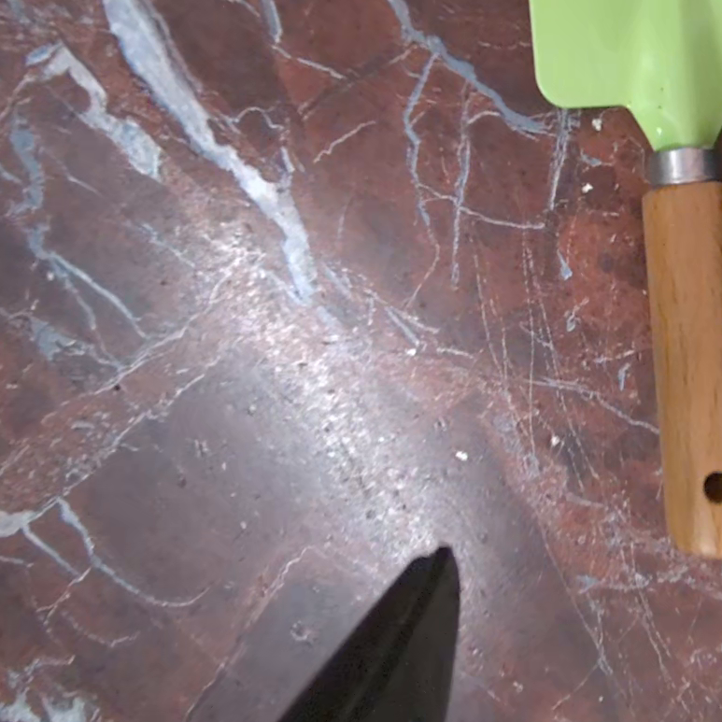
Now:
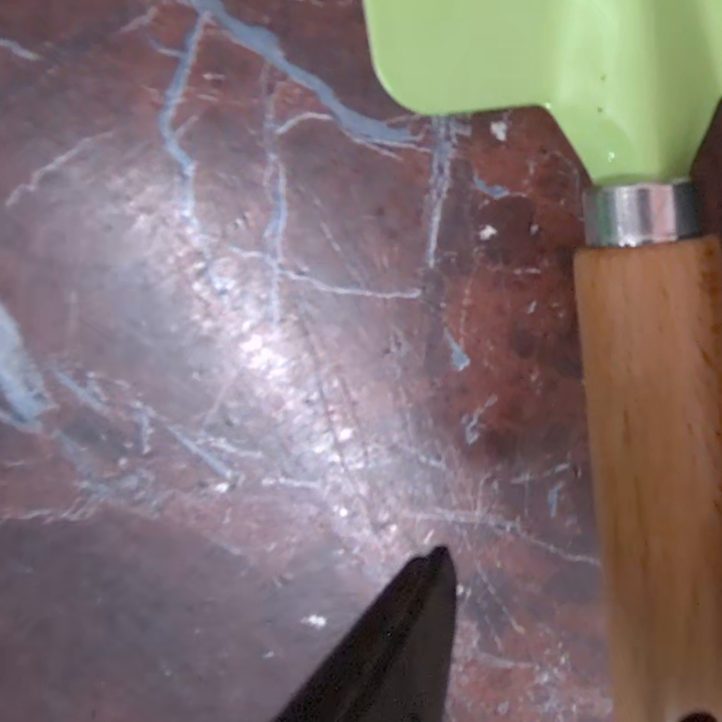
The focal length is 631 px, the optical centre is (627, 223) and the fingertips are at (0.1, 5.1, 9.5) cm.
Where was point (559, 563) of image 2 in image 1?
[625, 426]
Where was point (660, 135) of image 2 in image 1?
[695, 121]
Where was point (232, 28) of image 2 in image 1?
[448, 61]
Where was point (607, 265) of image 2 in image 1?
[663, 195]
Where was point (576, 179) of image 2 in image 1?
[643, 155]
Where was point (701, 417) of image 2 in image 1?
[719, 287]
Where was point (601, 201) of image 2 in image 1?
[659, 160]
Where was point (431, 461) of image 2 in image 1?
[544, 343]
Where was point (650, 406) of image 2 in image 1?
[688, 278]
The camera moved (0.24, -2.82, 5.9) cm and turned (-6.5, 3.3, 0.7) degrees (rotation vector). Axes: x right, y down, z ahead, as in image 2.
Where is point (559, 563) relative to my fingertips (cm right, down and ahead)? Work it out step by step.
Same point in image 1: (625, 426)
Lens distortion: small
Without the rotation = (625, 426) rotated by (6.5, -3.3, -0.7) degrees = (591, 350)
Shift in y = 350 − 563 = -213 px
Pixels from centre = 350 − 223 = 127 px
Depth = (focal length × move down − pixels from centre × move ahead) / shift = (631 × (-2.82) − 127 × 5.9) / (-213) = (-1779.42 − 749.3) / (-213) = -2528.72 / (-213) = 11.9 cm
Right of the camera ≈ -1.3 cm
Down from the camera ≈ 6.0 cm
Offset = (right, down, depth) − fingertips = (-1.3, 6.0, 11.9) − (0.1, 5.1, 9.5) = (-1.4, 0.9, 2.4) cm
Would the fingertips close on that exact spot? no
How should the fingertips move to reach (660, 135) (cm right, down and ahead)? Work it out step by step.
Same point in image 1: (695, 121)
Lens distortion: small
Without the rotation = (695, 121) rotated by (6.5, -3.3, -0.7) degrees = (658, 46)
Shift in y = 46 − 135 = -89 px
Pixels from centre = 46 − 223 = -177 px
Depth = (focal length × move down − pixels from centre × move ahead) / shift = (631 × (-2.82) − (-177) × 5.9) / (-89) = (-1779.42 − (-1044.3)) / (-89) = -735.12 / (-89) = 8.3 cm
Right of the camera = (x − centre x) × depth / focal length = (660 − 627) × 8.3 / 631 = 0.4 cm
Down from the camera = (y − centre y) × depth / focal length = (135 − 223) × 8.3 / 631 = -1.2 cm
Offset = (right, down, depth) − fingertips = (0.4, -1.2, 8.3) − (0.1, 5.1, 9.5) = (0.3, -6.3, -1.2) cm
Would the fingertips close on that exact spot? no
